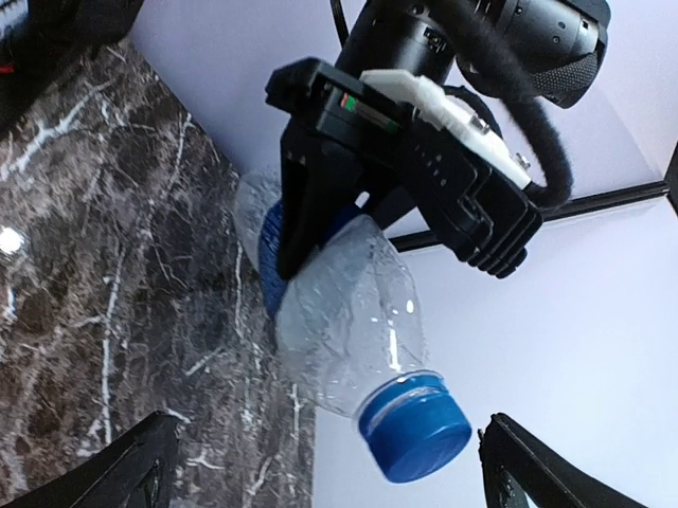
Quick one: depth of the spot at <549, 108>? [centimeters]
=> about 53.3 cm
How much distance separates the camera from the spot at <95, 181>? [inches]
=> about 13.2 in
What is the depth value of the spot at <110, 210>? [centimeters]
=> about 35.2 cm
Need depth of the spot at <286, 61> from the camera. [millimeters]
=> about 491 mm
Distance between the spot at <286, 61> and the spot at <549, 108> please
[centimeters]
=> about 46.2 cm
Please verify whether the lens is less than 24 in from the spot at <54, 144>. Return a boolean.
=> true
